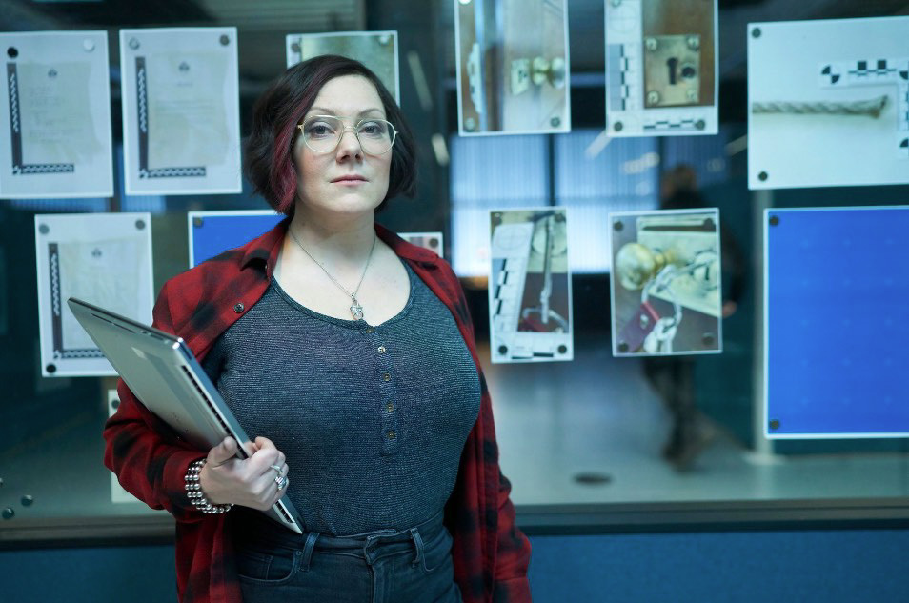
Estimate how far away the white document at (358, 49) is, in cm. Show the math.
Edge pixels: (286, 65), (399, 63)
Real size ≈ 28.3 cm
Size in the image = √((399 − 286)² + (65 − 63)²) = 113 px
Focal length ≈ 700 px
Distance from the camera = focal length × real size / size in the image = 700 × 28.3 / 113 = 175.3 cm
